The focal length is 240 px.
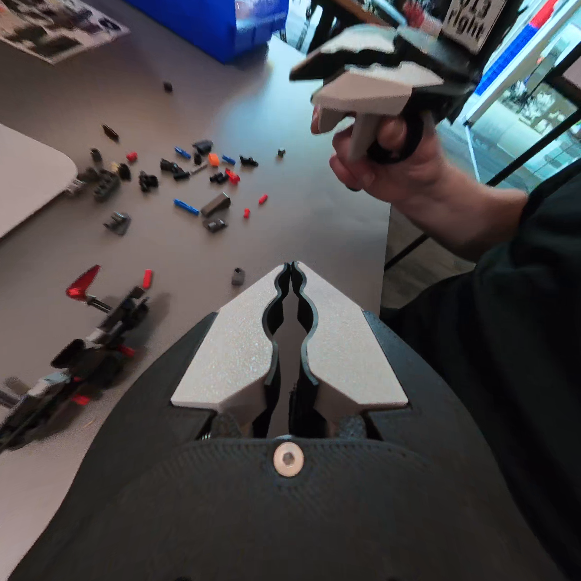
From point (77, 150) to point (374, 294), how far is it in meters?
0.322

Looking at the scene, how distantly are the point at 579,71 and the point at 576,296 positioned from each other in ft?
2.641

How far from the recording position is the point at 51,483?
12.7 centimetres

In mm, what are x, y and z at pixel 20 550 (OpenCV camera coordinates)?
(-127, 122, 114)

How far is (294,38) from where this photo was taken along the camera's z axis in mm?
2449

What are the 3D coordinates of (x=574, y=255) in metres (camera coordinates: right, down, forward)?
(0.195, -0.024, 0.167)

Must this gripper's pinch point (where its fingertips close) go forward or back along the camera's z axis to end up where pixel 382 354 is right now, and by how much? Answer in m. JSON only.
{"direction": "back", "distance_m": 0.075}

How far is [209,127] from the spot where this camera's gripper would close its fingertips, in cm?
26.2

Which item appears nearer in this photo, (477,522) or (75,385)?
(477,522)

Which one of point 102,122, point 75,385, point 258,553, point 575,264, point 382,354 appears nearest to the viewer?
point 258,553

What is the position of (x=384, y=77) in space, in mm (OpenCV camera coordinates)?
(56, -125, 144)

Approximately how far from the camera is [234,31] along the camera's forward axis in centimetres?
34.5

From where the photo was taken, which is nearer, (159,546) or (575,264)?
(159,546)

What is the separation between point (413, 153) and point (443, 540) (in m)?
0.245

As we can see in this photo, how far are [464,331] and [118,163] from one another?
0.345m

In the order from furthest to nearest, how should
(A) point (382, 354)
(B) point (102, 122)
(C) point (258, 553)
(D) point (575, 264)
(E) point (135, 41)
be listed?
(E) point (135, 41)
(B) point (102, 122)
(D) point (575, 264)
(A) point (382, 354)
(C) point (258, 553)

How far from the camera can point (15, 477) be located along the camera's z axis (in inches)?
4.87

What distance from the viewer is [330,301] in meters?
0.101

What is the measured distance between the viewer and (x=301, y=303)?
0.346ft

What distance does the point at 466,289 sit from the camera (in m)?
0.221

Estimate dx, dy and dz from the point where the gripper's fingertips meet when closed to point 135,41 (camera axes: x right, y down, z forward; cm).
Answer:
(-21.2, -32.5, 18.1)

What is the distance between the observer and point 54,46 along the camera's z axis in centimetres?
27.3

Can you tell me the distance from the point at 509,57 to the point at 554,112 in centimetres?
115.1

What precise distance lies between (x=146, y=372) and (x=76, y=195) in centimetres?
21.6

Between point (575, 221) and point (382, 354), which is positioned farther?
point (575, 221)

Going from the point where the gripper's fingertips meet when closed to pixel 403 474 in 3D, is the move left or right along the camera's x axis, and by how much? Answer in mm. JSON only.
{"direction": "right", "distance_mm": 22}

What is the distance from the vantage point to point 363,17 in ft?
3.653
